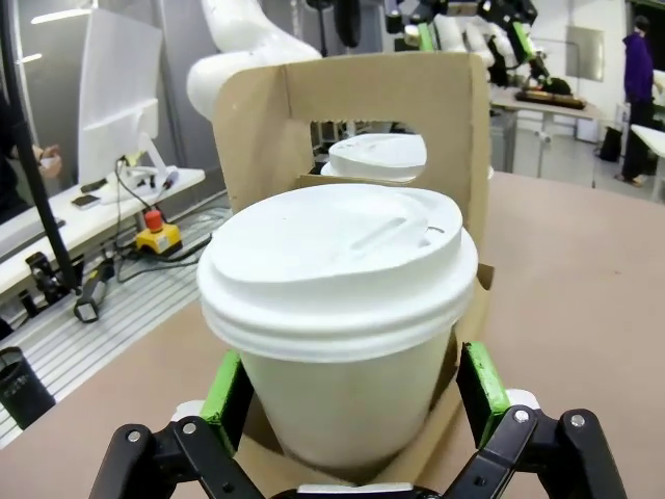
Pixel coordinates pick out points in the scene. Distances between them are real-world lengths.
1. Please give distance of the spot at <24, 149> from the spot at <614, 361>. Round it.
Approx. 72 cm
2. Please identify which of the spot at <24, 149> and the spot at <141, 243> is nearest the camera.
The spot at <24, 149>
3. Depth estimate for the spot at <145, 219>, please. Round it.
Approx. 75 cm
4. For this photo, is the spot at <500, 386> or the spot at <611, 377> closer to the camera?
The spot at <500, 386>
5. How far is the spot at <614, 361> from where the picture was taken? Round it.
Approx. 25 cm
